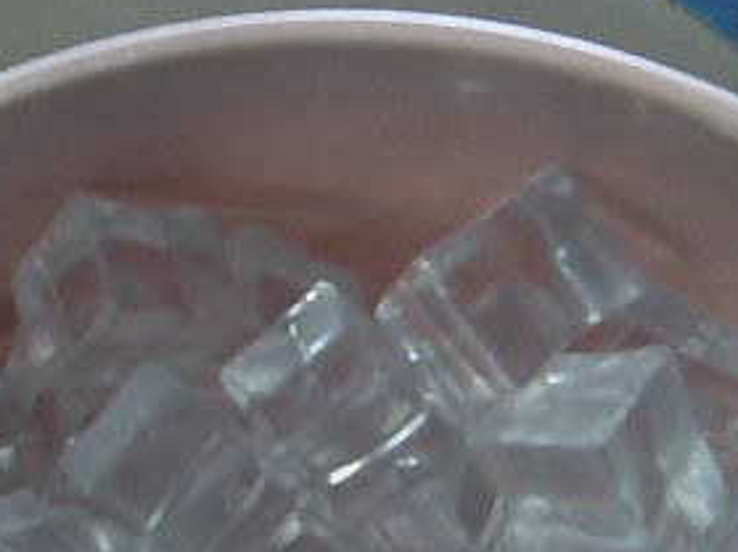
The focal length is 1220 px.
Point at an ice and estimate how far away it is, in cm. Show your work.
Pixel: (506, 289)
Edges: (411, 359), (605, 230)
Apparent size = √((605 - 411)² + (359 - 230)²) = 233 px
Real size ≈ 3.0 cm
Depth = focal length × real size / apparent size = 1220 × 3.0 / 233 = 15.7 cm
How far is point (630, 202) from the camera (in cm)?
14.9
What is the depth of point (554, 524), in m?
0.17
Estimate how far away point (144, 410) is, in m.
0.17
